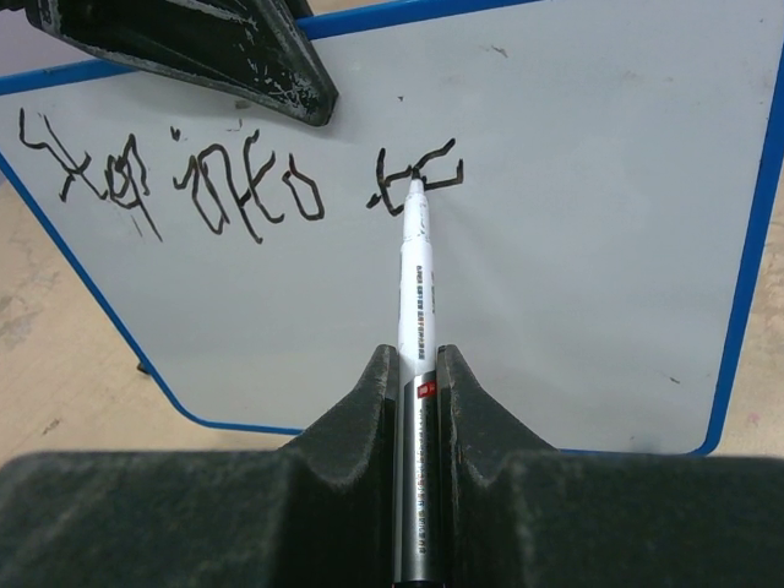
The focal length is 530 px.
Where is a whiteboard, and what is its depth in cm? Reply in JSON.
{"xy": [604, 109], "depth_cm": 15.5}
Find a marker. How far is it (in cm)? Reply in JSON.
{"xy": [417, 321], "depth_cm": 13.9}
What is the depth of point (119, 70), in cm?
18.3
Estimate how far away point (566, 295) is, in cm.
19.8
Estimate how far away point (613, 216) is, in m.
0.175
